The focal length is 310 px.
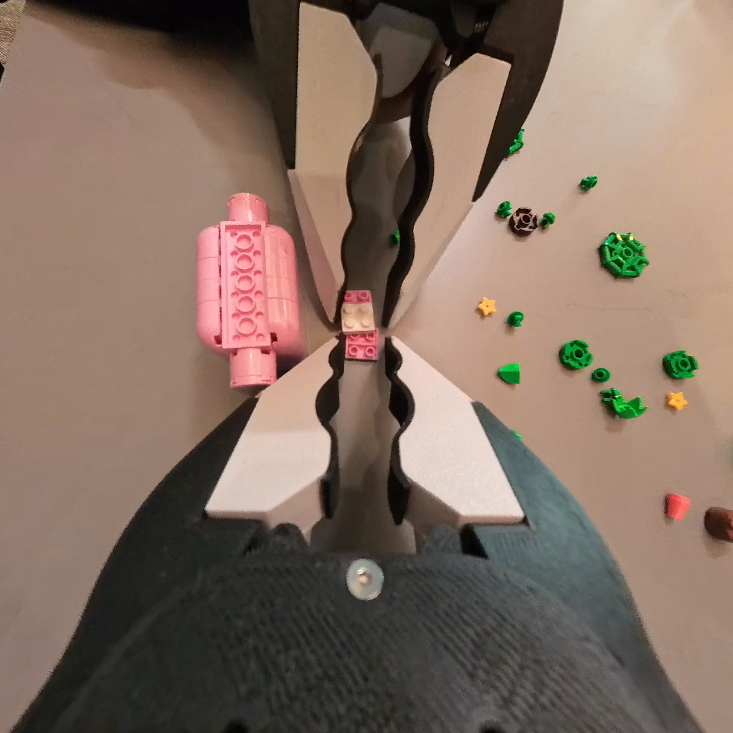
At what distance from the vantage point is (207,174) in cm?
16.6

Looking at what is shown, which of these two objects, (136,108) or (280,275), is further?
(136,108)

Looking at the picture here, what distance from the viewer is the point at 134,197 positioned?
159 mm

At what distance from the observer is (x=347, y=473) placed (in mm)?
145

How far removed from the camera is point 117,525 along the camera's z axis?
0.13 metres

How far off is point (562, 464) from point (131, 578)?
176 millimetres

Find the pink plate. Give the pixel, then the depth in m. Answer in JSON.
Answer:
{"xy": [361, 346], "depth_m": 0.155}

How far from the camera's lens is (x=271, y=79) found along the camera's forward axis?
94 mm

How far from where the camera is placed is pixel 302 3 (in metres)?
0.09

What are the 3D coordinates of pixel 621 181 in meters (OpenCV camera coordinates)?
(0.163, -0.118, 0.197)

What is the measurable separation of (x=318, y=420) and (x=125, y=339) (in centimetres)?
12.0

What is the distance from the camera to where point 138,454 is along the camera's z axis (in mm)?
137

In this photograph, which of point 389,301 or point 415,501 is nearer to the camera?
point 415,501

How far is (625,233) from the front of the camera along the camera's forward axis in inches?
7.46

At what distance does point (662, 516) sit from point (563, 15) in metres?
0.33

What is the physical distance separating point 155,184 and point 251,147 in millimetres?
54

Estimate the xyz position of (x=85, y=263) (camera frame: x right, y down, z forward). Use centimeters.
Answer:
(-13.7, -5.0, 15.0)

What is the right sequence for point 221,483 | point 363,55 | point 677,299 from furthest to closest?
point 677,299 > point 363,55 > point 221,483
